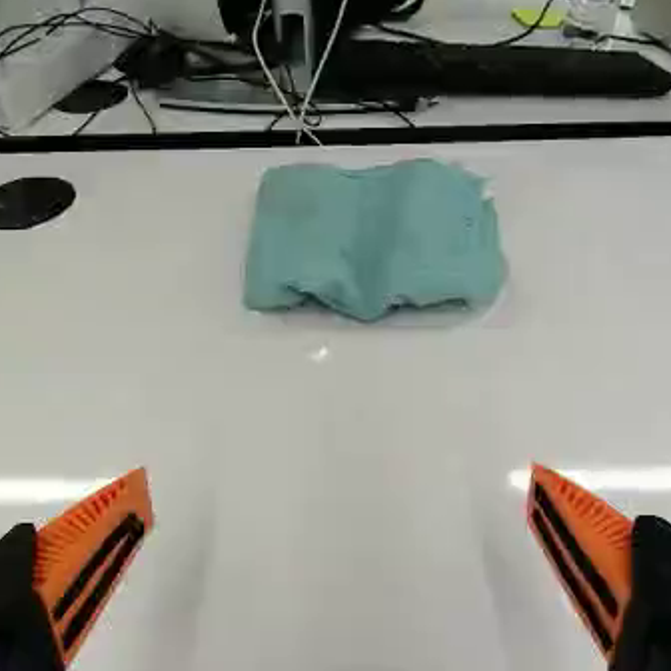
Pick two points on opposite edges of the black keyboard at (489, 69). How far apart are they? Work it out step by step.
True size ≈ 42.3 cm
Endpoints: (324, 69), (666, 69)
Apparent size = 666 − 324 = 342 px
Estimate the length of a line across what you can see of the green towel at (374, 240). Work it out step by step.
True size ≈ 20.2 cm
Endpoints: (250, 245), (496, 236)
Apparent size = √((496 − 250)² + (245 − 236)²) = 246 px
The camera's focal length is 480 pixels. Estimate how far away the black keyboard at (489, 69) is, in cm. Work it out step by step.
Depth = focal length × true size ÷ apparent size = 480 × 42.3 ÷ 342 = 59.4 cm
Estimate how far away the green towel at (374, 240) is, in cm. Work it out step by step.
Depth = focal length × true size ÷ apparent size = 480 × 20.2 ÷ 246 = 39.4 cm
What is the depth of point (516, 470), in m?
0.28
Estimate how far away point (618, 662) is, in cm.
12.1
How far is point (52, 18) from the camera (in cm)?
56.3
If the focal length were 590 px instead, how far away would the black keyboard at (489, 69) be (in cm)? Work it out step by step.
Depth = focal length × true size ÷ apparent size = 590 × 42.3 ÷ 342 = 73.0 cm
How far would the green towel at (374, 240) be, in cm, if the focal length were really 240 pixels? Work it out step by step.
Depth = focal length × true size ÷ apparent size = 240 × 20.2 ÷ 246 = 19.7 cm
